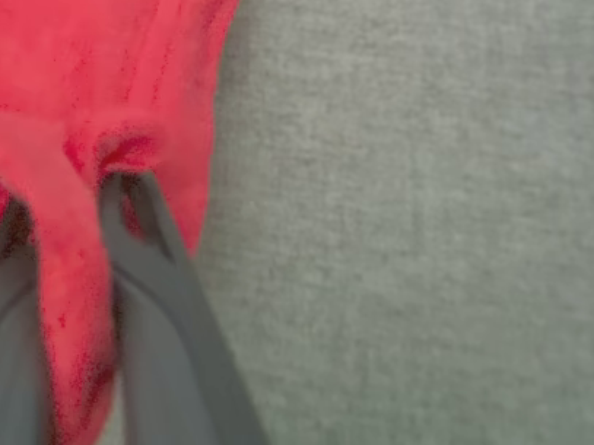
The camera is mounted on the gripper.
(1) If you stretched a string from point (511, 29) straight to point (310, 366), how long would it be in mm?
Solution: 89 millimetres.
(2) If you stretched a string from point (477, 209) straight to point (24, 53), how long would it be in mm?
Solution: 99 millimetres.
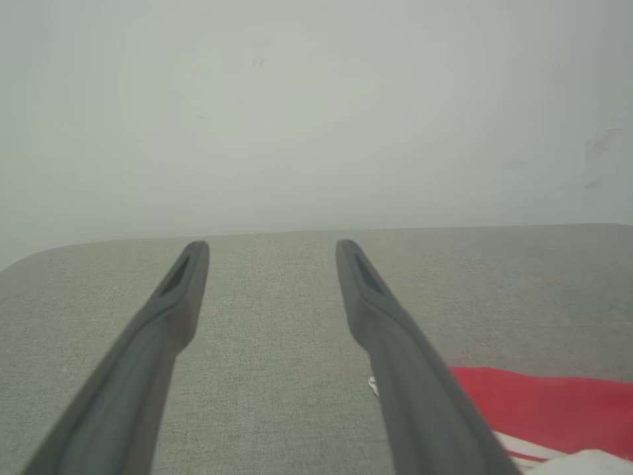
(3) If you stretched a string from point (603, 202) straight to point (477, 38), how long would it be in mm?
Solution: 524 millimetres.
(4) If you stretched a string from point (122, 175) straight to point (379, 446), how long would it be in mm?
Solution: 619 millimetres.
